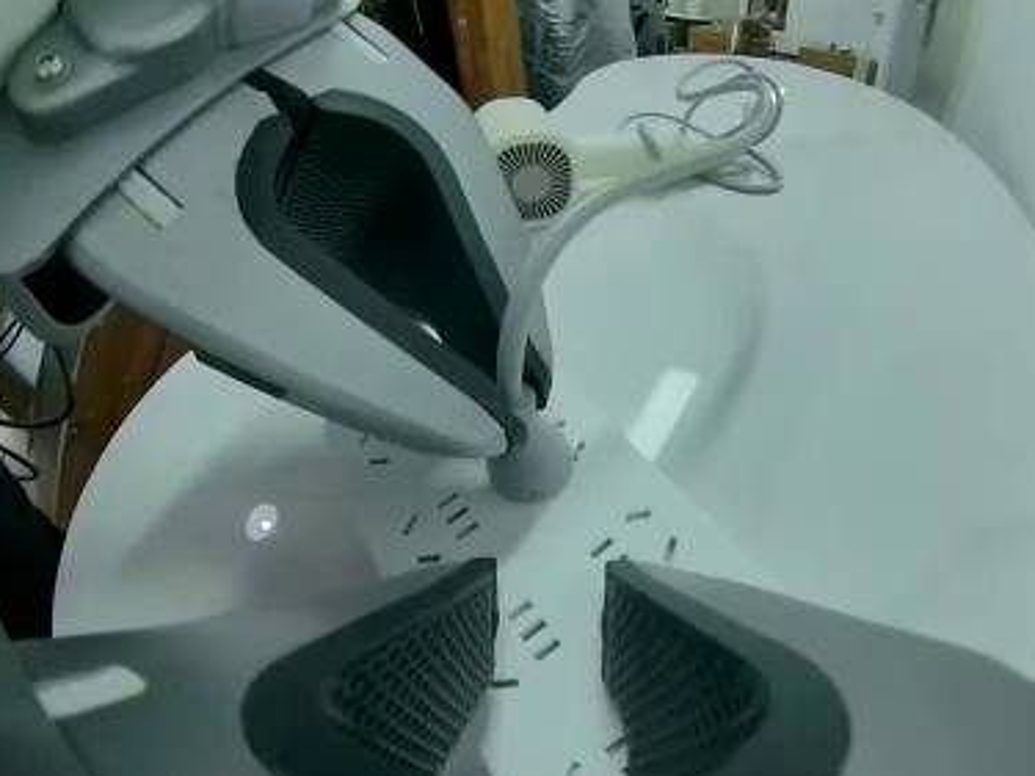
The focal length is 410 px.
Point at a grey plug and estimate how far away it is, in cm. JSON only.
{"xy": [528, 465], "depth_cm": 12.1}
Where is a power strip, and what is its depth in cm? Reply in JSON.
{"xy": [534, 741], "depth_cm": 8.4}
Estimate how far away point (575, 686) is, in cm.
9.2
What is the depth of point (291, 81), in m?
0.091
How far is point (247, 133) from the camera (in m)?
0.082
